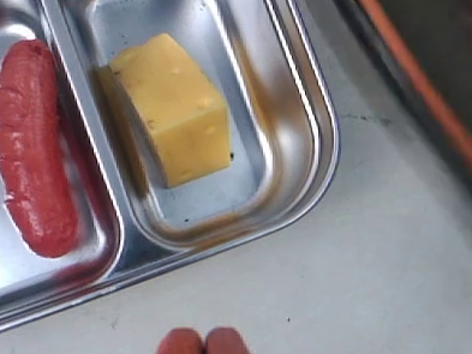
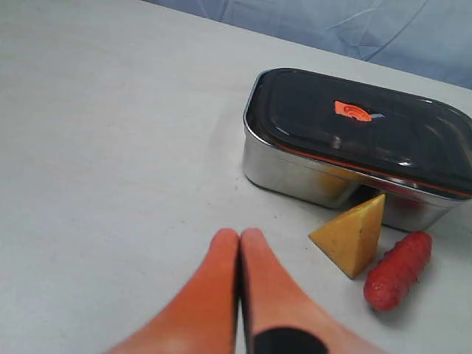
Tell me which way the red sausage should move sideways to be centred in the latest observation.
Left

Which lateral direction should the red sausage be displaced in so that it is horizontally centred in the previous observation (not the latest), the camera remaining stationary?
Right

